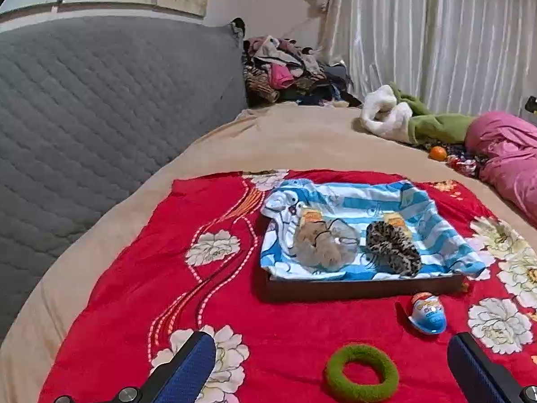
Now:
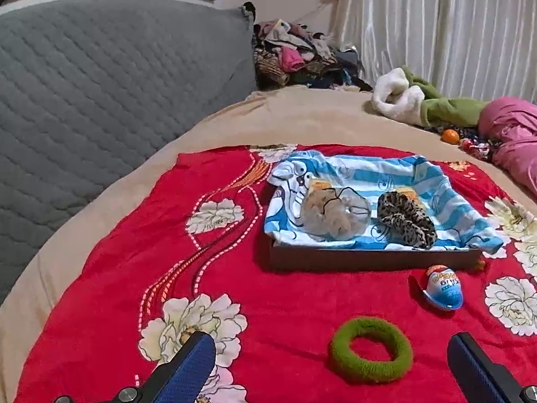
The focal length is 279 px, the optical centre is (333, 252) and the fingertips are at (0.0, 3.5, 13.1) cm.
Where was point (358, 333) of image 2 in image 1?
[349, 359]
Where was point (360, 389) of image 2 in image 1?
out of view
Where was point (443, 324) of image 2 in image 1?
[428, 348]
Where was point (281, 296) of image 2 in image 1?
[278, 327]
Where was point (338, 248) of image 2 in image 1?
[329, 280]
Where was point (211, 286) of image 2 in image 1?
[214, 318]
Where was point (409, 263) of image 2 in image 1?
[397, 290]
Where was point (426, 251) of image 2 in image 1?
[411, 278]
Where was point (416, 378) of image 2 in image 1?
[403, 398]
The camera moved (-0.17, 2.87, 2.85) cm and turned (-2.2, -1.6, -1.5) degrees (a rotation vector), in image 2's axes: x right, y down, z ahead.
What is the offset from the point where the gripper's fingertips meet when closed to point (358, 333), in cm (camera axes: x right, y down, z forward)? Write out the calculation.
Match in image 1: (349, 359)
Lens distortion: too large to triangulate
Depth by eye ≈ 28.5 cm
Right of the camera ≈ 2.6 cm
Down from the camera ≈ 8.5 cm
Offset = (right, down, depth) - fingertips = (2.6, 8.5, 28.5) - (0.0, 3.5, 13.1) = (2.6, 5.0, 15.4) cm
Would the fingertips close on that exact spot? no
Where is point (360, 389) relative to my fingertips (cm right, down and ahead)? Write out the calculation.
Match in image 1: out of view, so can't triangulate
Depth by eye ≈ 23.2 cm
Right of the camera ≈ 2.4 cm
Down from the camera ≈ 12.5 cm
Offset = (right, down, depth) - fingertips = (2.4, 12.5, 23.2) - (0.0, 3.5, 13.1) = (2.4, 9.0, 10.1) cm
Would the fingertips close on that exact spot? no
